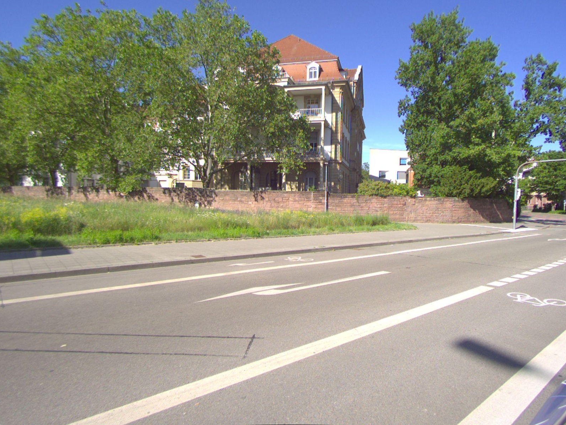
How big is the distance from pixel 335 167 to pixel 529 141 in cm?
1949

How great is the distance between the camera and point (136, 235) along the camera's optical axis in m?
11.5

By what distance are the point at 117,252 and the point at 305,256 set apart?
5.33 m

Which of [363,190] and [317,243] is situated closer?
[317,243]

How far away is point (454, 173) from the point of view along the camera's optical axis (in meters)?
31.8

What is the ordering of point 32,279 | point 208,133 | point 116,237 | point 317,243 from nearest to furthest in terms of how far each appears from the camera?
point 32,279 → point 116,237 → point 317,243 → point 208,133

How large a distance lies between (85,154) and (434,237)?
34673 mm

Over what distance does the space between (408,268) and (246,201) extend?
23.8 metres

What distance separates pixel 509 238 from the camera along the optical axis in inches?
704

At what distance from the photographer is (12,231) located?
33.5ft

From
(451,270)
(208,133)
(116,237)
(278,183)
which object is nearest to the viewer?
(451,270)

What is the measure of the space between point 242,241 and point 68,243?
5.36 metres

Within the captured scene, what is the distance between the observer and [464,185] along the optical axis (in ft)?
102

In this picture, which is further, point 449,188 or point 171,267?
point 449,188

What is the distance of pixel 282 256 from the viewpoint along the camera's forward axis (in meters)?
10.8

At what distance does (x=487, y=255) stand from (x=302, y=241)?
6340 mm

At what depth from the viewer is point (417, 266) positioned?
29.7ft

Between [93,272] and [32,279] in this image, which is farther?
[93,272]

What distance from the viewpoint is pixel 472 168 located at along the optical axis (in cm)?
3293

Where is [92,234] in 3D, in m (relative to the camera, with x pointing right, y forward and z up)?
(-5.91, 11.10, -0.68)

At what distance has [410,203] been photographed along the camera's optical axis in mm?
30261

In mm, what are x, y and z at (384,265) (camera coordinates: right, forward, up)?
(2665, 9121, -1336)

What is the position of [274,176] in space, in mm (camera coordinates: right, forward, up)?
(-1164, 48334, 4809)
